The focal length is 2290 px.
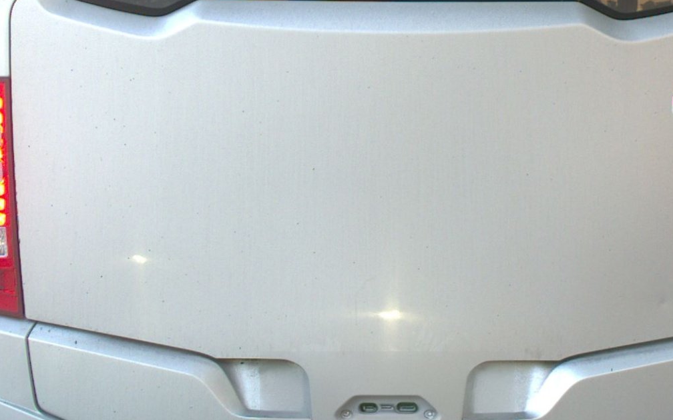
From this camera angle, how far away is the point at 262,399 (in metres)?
6.51

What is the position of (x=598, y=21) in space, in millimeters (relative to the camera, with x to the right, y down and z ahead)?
(752, -538, 6575)

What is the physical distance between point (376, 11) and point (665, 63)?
83 cm

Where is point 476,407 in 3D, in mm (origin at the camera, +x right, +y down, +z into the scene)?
(396, 554, 6502)

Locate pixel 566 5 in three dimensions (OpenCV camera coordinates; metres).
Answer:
(0.66, -0.58, 6.53)

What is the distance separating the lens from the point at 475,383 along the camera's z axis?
6.57 metres

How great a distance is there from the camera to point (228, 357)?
650 cm

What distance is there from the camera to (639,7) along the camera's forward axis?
652 cm

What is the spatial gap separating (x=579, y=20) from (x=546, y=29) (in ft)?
0.31

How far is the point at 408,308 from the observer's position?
6.48 meters

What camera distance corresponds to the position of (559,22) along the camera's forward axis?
646 cm

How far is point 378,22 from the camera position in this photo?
6427 millimetres

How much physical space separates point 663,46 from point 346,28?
899mm

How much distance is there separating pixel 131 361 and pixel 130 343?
53mm

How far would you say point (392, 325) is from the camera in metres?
6.51

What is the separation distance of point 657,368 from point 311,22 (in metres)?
1.39

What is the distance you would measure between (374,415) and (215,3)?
4.07 feet

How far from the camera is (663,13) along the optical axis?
6.49 meters
